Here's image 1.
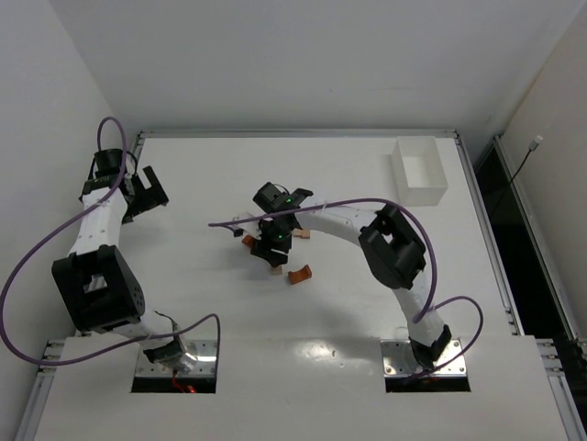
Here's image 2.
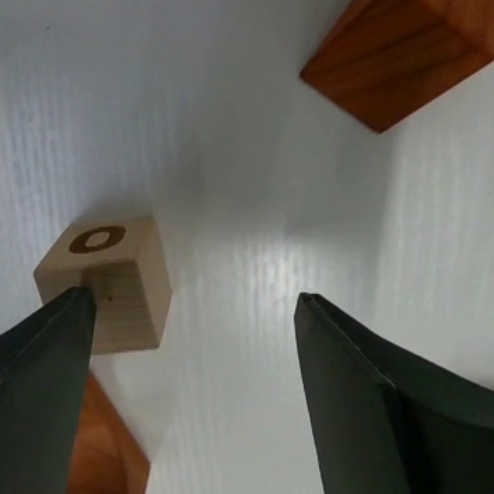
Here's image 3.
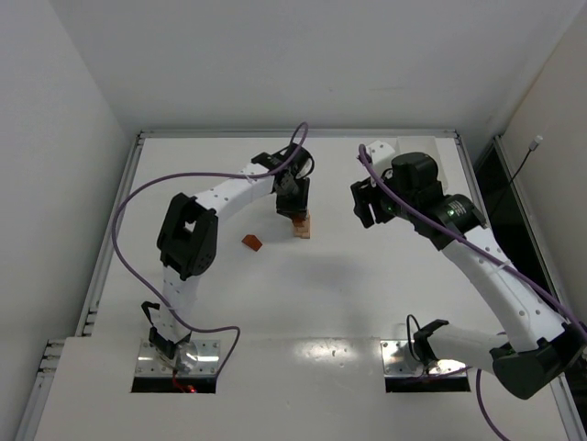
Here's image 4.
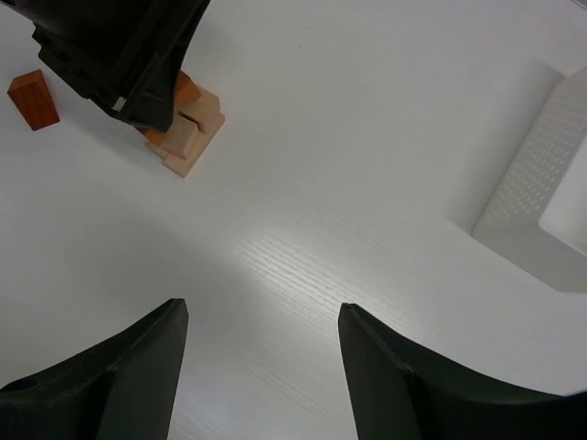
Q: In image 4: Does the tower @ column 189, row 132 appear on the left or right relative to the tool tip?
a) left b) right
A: a
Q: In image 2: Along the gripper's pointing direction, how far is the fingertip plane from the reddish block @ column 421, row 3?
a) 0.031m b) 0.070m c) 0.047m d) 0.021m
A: a
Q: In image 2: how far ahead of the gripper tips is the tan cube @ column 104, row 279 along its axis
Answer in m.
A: 0.006m
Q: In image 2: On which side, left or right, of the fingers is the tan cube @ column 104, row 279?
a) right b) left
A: b
